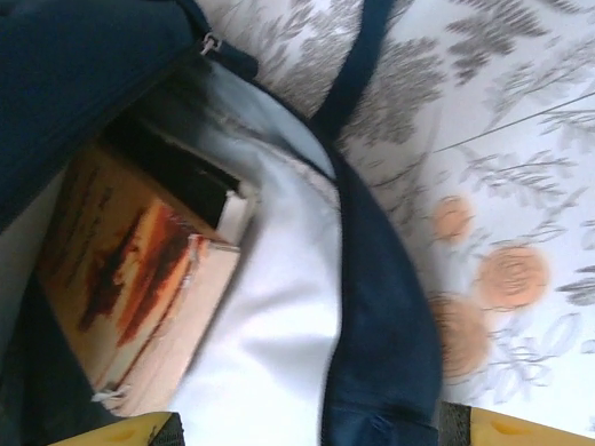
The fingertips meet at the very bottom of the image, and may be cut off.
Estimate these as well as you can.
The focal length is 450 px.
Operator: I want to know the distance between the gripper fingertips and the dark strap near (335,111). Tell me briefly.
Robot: That's about 20.4 cm.
